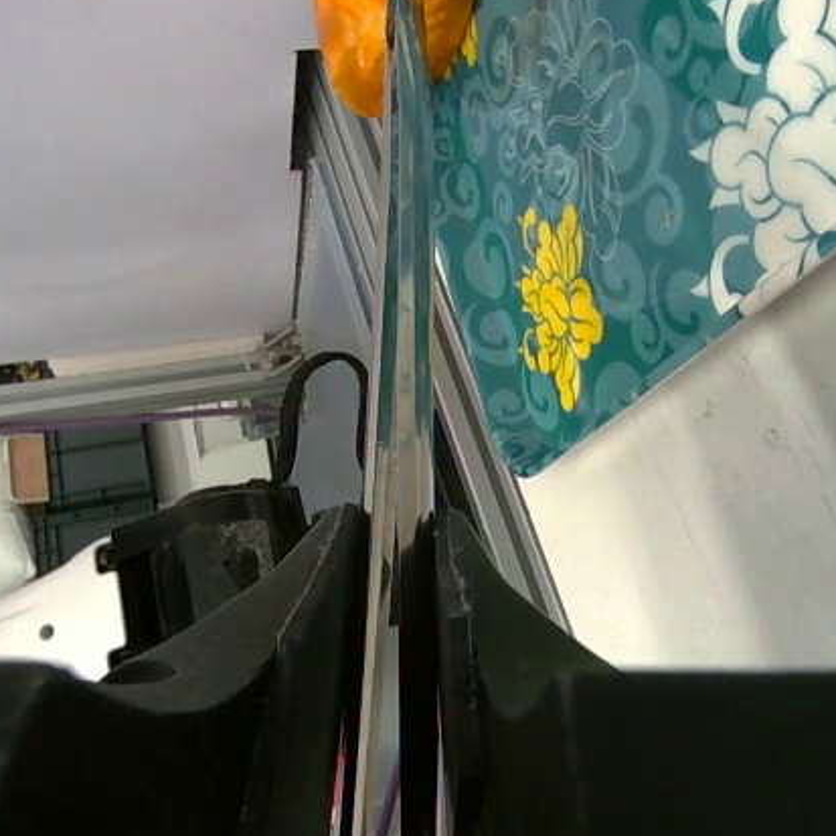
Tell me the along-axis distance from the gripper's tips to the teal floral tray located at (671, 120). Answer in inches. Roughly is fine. 4
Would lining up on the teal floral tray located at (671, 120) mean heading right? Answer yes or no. yes
